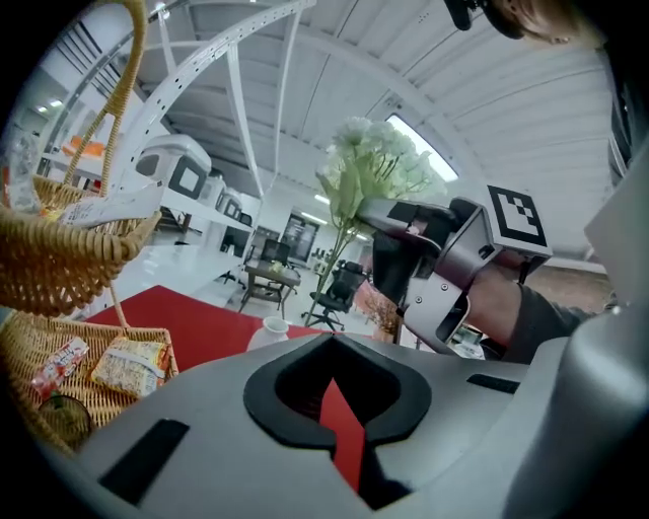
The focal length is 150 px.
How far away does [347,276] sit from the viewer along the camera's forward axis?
2.47 m

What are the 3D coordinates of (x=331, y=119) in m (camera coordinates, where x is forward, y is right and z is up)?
(1.800, 0.038, 2.042)

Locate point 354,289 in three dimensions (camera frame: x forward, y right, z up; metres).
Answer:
(2.262, 0.390, -0.475)

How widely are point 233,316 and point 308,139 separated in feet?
10.16

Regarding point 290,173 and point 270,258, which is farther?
point 290,173

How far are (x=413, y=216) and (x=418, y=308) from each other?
78 millimetres

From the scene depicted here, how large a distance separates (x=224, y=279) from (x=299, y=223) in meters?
3.02

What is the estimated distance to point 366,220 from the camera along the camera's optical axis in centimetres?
15.8

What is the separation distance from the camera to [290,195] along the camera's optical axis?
4873 millimetres

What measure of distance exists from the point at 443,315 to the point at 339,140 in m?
0.21

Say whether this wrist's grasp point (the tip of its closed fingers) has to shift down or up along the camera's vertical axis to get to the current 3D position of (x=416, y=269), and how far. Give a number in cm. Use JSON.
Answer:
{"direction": "up", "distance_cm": 4.3}

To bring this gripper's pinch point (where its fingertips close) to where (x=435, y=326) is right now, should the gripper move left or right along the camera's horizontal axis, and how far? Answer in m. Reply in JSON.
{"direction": "right", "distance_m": 0.071}

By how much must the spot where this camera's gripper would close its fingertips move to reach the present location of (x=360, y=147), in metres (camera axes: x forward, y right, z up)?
(0.047, 0.030, 0.184)

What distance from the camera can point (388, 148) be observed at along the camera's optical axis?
15.0cm

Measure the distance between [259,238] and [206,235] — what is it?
3.05 meters

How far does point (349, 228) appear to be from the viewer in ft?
0.59

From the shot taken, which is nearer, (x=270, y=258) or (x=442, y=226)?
(x=442, y=226)

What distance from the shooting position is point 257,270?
147.0 cm

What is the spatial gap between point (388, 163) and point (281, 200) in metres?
5.28

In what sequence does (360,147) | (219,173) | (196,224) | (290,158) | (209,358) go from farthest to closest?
1. (196,224)
2. (290,158)
3. (219,173)
4. (209,358)
5. (360,147)

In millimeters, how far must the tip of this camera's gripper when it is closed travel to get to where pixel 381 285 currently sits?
84

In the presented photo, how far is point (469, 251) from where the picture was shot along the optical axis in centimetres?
8.6

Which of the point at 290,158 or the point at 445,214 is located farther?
the point at 290,158

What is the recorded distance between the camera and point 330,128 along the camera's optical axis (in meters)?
2.00

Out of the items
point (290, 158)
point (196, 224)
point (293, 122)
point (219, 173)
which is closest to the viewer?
point (219, 173)

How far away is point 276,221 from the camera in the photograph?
15.668 ft

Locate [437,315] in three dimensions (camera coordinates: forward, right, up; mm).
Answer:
(96, 81, -43)
